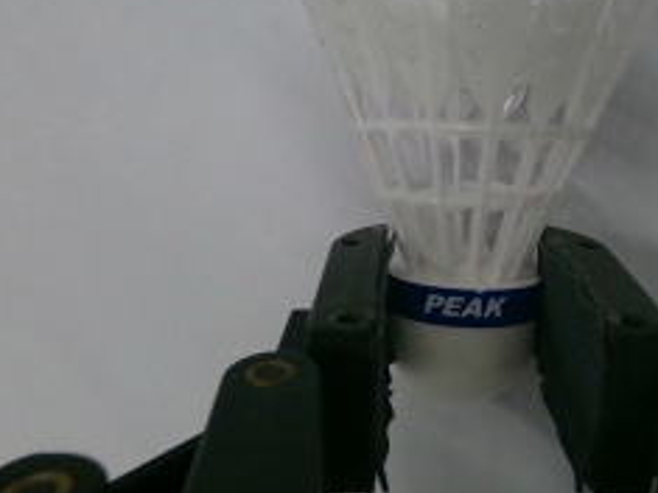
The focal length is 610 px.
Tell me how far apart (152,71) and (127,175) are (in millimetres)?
25

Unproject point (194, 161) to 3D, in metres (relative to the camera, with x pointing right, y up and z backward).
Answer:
(-0.029, 0.019, -0.137)

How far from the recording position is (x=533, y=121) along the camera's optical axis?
6.5 centimetres

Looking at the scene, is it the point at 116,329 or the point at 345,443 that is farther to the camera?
the point at 116,329

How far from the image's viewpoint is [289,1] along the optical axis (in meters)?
0.134

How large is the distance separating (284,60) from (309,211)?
34mm

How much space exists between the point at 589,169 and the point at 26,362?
128 mm

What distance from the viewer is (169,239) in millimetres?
137

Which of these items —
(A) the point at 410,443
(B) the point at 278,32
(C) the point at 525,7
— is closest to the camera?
(C) the point at 525,7

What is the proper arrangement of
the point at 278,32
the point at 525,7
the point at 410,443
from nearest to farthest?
1. the point at 525,7
2. the point at 410,443
3. the point at 278,32

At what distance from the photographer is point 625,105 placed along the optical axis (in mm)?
106

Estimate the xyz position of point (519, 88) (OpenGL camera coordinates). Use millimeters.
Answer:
(21, 17, -64)

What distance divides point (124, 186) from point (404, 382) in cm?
7.7

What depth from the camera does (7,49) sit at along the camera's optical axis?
161 mm

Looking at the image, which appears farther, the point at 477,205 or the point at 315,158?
the point at 315,158

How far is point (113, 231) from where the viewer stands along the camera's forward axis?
142mm

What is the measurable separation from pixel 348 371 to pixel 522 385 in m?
0.051

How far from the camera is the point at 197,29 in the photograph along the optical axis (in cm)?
14.1

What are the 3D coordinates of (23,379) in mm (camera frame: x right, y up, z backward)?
(-68, -30, -145)

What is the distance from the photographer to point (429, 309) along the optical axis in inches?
3.00

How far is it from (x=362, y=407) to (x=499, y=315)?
2.1 centimetres

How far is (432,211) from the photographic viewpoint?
7.3 centimetres

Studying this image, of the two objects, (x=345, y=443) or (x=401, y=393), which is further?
(x=401, y=393)
